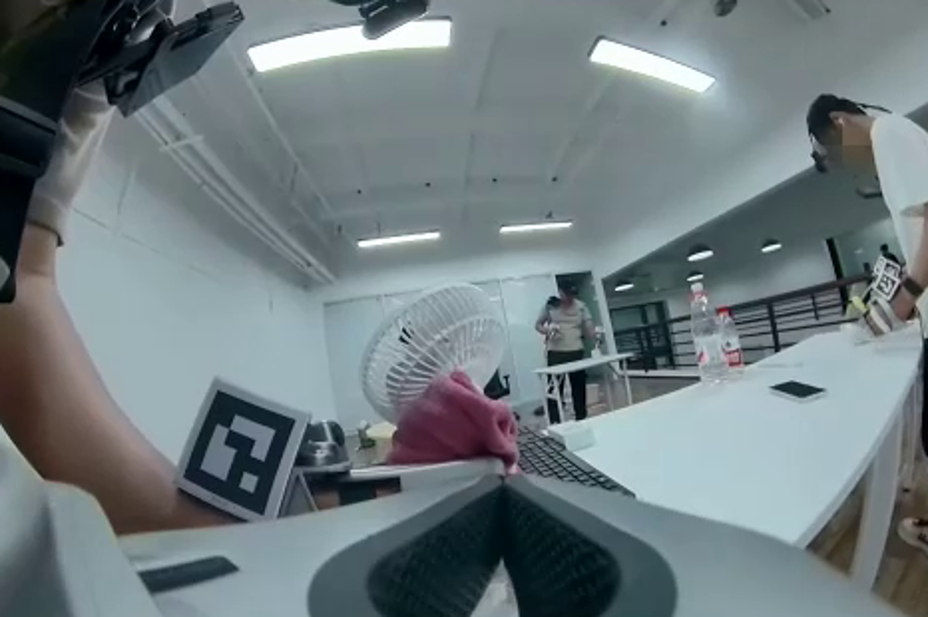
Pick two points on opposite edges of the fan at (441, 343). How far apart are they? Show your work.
Physical size ≈ 12.4 cm
Edges: (362, 375), (501, 320)
Size in pixels = √((501 − 362)² + (375 − 320)²) = 149 px
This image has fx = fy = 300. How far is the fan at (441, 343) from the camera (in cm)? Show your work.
Depth = focal length × physical size / size in pixels = 300 × 12.4 / 149 = 25.0 cm
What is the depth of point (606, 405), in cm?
369.5
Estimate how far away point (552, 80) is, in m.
2.609
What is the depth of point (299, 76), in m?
1.907
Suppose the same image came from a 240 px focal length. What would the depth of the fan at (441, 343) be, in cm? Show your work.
Depth = focal length × physical size / size in pixels = 240 × 12.4 / 149 = 20.0 cm
